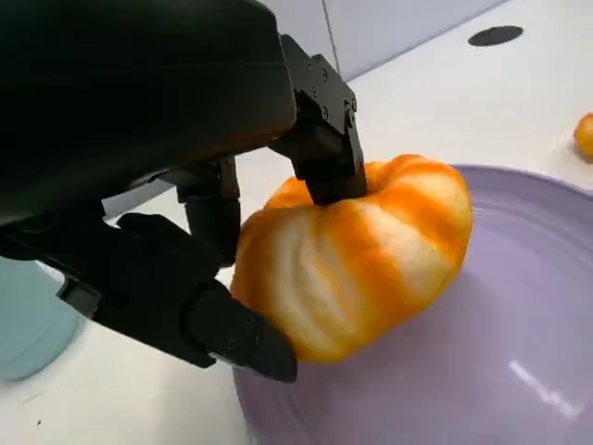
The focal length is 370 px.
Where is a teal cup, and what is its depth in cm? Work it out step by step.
Pixel: (28, 315)
Opposite edges: (42, 269), (42, 369)
Size in the image = 369 - 269 = 100 px
Physical size ≈ 6.8 cm
Depth = focal length × physical size / size in the image = 370 × 6.8 / 100 = 25.2 cm
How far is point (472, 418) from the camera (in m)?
0.148
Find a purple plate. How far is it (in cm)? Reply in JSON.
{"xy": [500, 372], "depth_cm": 15.7}
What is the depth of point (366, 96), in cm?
40.7
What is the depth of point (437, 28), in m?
0.465
